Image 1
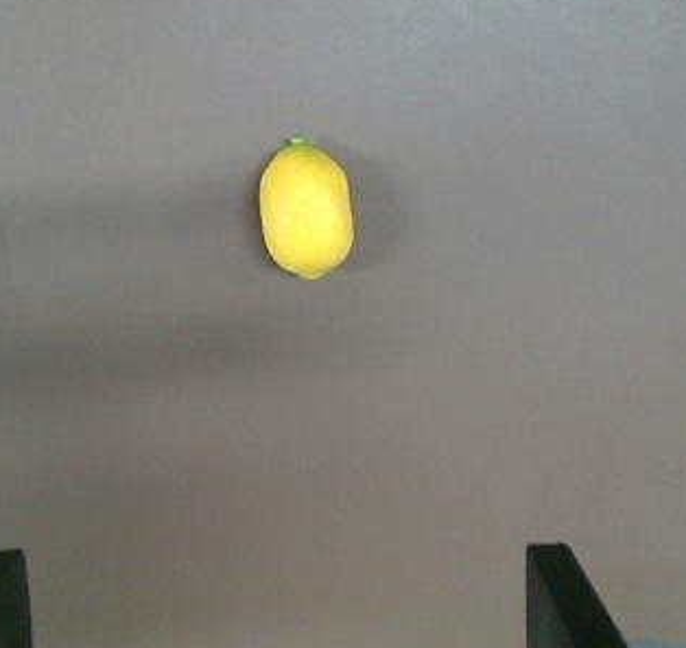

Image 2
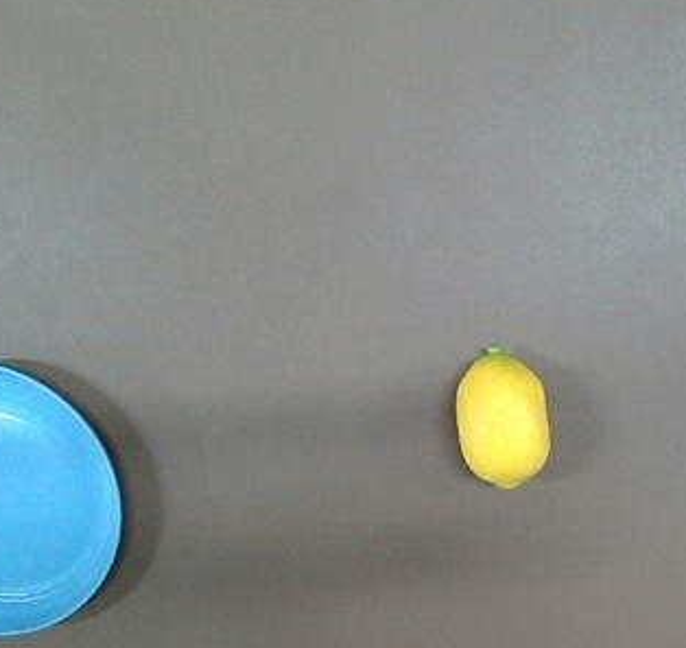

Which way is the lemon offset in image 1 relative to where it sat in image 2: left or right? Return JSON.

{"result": "left"}

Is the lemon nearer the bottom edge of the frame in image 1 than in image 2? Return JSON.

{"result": "no"}

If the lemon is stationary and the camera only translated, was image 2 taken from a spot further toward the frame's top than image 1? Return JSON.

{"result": "yes"}

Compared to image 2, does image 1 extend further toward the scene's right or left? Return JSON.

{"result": "right"}

